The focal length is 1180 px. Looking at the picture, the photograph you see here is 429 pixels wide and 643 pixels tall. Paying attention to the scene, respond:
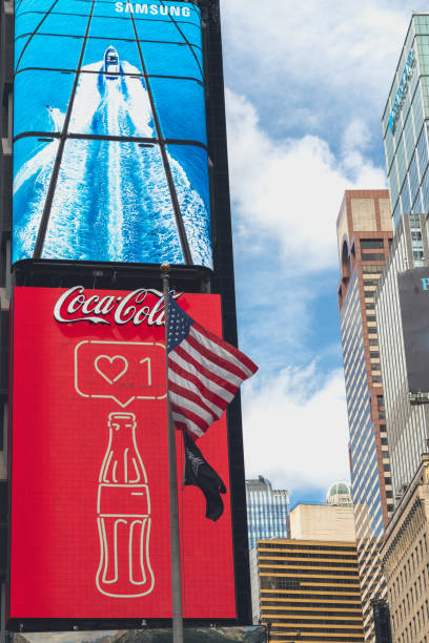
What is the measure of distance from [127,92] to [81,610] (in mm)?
33086

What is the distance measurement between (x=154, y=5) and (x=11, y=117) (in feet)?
41.4

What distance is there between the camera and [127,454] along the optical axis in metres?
63.7

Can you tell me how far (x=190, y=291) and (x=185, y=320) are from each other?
39.6m

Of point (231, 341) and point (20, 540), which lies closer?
point (20, 540)

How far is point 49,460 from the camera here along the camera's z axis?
62.8 meters

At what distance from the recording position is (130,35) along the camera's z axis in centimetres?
7769

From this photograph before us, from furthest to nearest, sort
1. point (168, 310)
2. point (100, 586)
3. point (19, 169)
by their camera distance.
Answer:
point (19, 169) > point (100, 586) > point (168, 310)

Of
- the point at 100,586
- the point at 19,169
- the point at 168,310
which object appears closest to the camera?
the point at 168,310

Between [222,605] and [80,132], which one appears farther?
[80,132]

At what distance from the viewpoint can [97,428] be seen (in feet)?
210

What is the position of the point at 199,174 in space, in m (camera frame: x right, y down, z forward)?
(-0.94, -9.07, 73.00)

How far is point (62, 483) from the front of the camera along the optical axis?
205 feet

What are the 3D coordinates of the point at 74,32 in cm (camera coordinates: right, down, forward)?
(-915, -1888, 7694)

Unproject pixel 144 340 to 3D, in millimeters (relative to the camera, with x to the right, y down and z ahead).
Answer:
(-3968, 1104, 67000)

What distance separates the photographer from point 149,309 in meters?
67.8

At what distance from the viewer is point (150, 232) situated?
231 ft

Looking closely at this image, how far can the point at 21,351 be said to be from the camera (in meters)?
65.4

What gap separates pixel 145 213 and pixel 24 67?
13.1 metres

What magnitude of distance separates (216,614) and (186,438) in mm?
31128

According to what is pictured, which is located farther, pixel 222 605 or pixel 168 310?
pixel 222 605

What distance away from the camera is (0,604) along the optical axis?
62094mm

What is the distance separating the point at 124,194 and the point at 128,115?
6.06 metres
